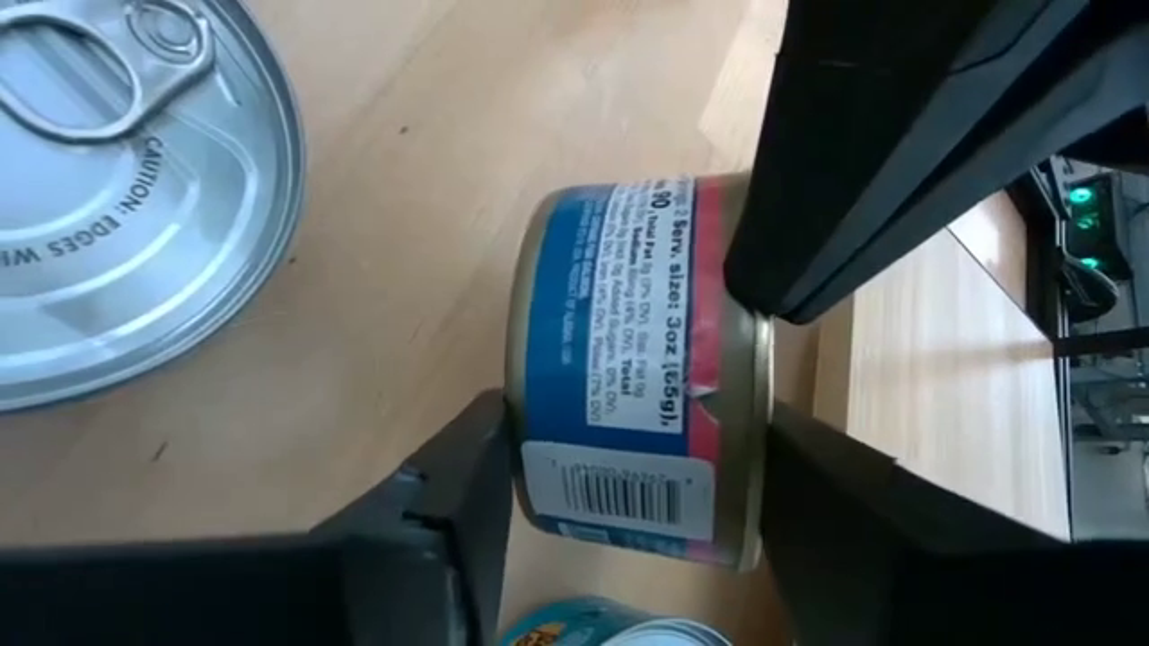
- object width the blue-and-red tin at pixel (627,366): 0.043 m
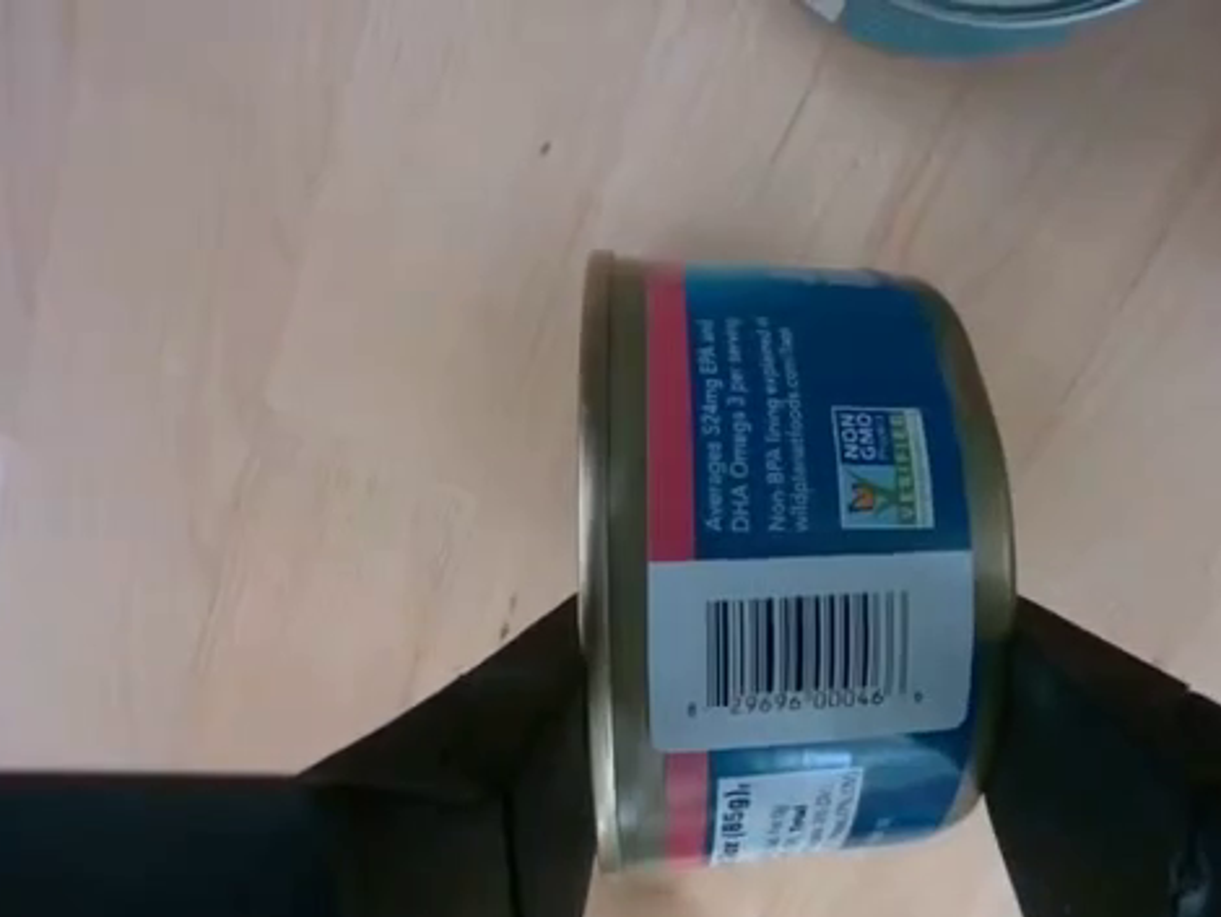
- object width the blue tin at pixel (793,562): 0.044 m
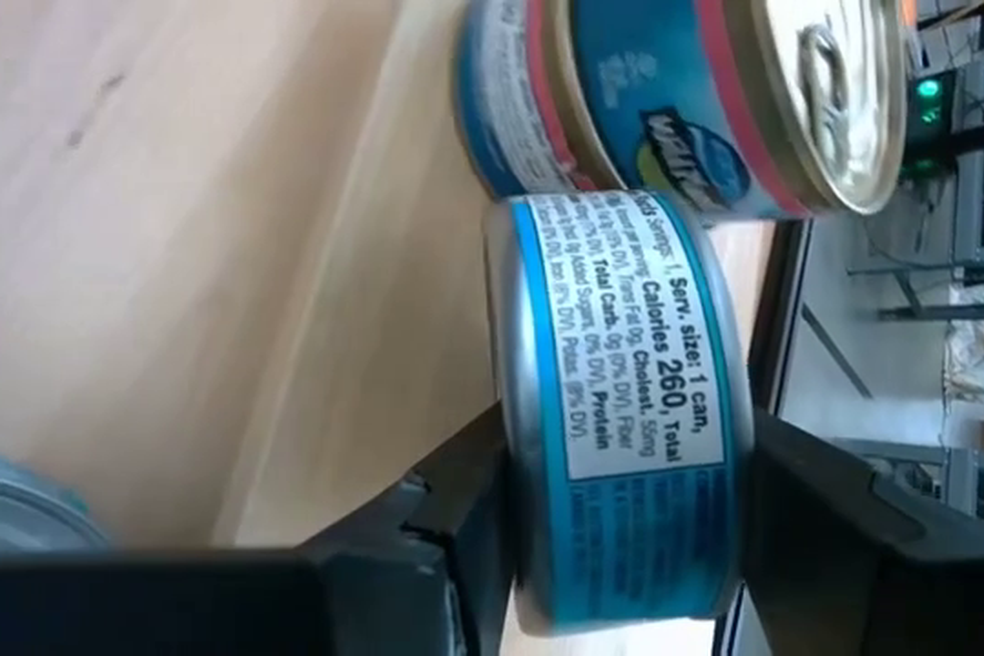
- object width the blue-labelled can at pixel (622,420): 0.035 m
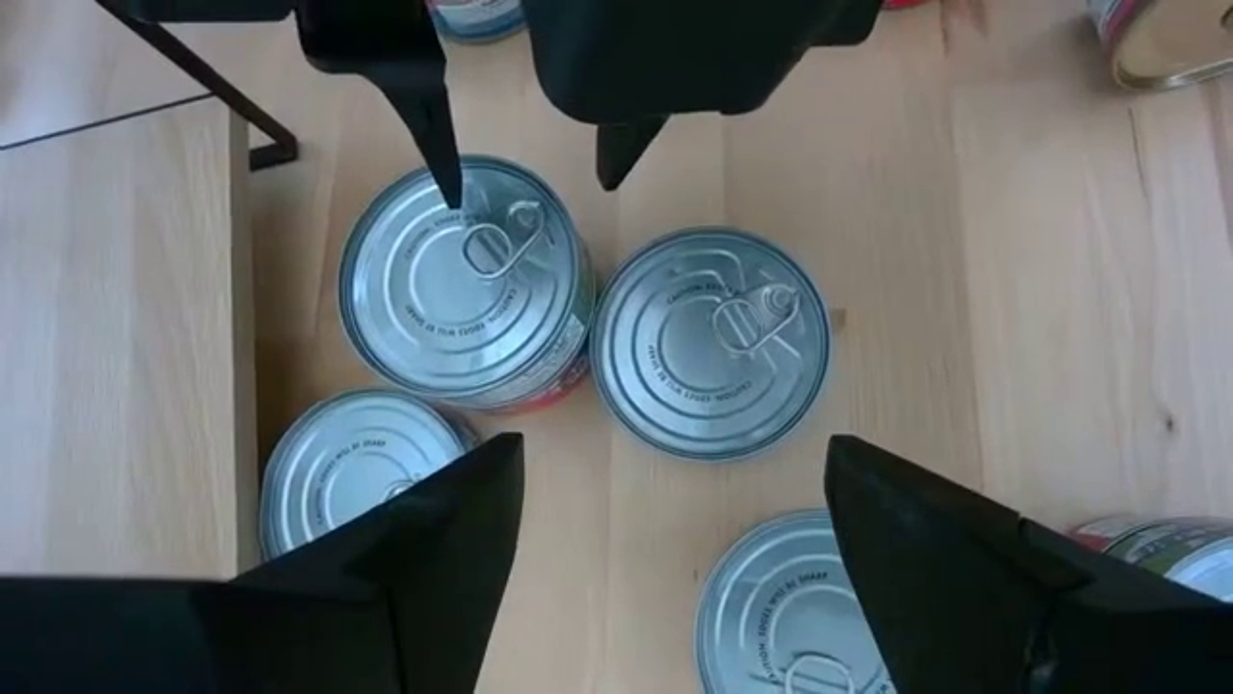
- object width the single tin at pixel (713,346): 0.084 m
